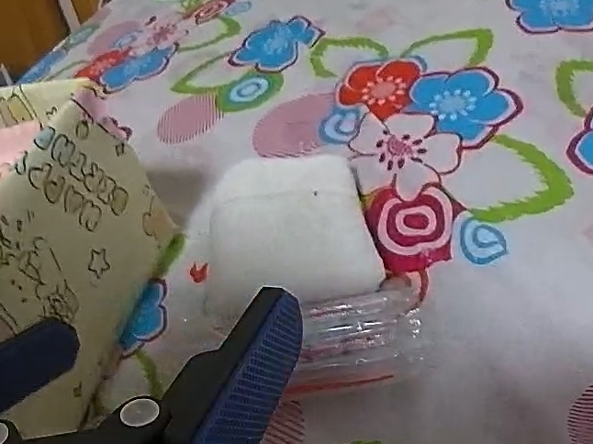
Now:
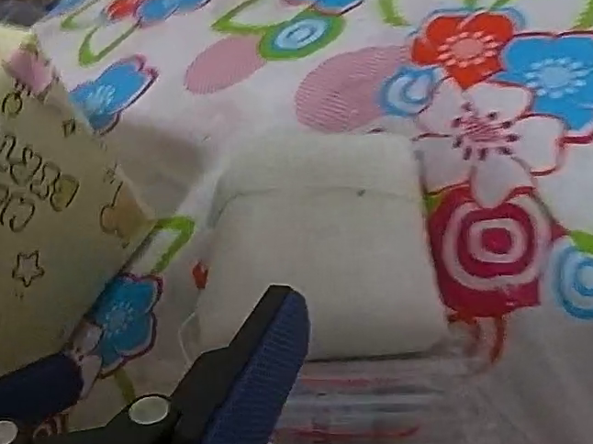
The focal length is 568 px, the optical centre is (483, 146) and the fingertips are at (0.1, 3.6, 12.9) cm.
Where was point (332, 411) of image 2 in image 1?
[312, 337]
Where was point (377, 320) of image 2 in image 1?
[337, 273]
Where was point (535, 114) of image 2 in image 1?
[438, 132]
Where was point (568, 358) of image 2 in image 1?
[475, 291]
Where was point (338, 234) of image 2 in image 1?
[302, 222]
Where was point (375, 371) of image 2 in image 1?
[340, 306]
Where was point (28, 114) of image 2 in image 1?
[94, 137]
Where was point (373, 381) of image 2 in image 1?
[339, 313]
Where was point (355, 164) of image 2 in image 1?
[309, 175]
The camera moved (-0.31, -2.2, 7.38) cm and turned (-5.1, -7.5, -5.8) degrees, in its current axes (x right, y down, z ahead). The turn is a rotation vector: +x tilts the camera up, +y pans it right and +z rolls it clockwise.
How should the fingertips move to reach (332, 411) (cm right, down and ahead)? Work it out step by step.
In image 1: (312, 337)
Lens distortion: too large to triangulate
Depth ≈ 13.5 cm
Right of the camera ≈ -4.0 cm
Down from the camera ≈ 7.0 cm
From the fingertips = (right, down, depth) - fingertips = (-4.0, 7.0, 13.5) - (0.1, 3.6, 12.9) = (-4.1, 3.4, 0.6) cm
Would closing now pinch that exact spot? no
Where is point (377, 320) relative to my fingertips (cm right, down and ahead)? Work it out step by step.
In image 1: (337, 273)
Lens distortion: small
Without the rotation = (337, 273) rotated by (5.1, 7.5, 5.8) degrees = (407, 207)
Disparity in y = 207 - 320 = -113 px
Pixels from centre = 207 - 146 = 61 px
Depth = (focal length * move down - pixels from centre * move ahead) / disparity = (568 * (-2.2) - 61 * 7.38) / (-113) = (-1249.6 - 450.18) / (-113) = -1699.78 / (-113) = 15.0 cm
Right of the camera ≈ -2.9 cm
Down from the camera ≈ 4.8 cm
From the fingertips = (right, down, depth) - fingertips = (-2.9, 4.8, 15.0) - (0.1, 3.6, 12.9) = (-3.0, 1.2, 2.1) cm
Would closing now pinch that exact spot? no
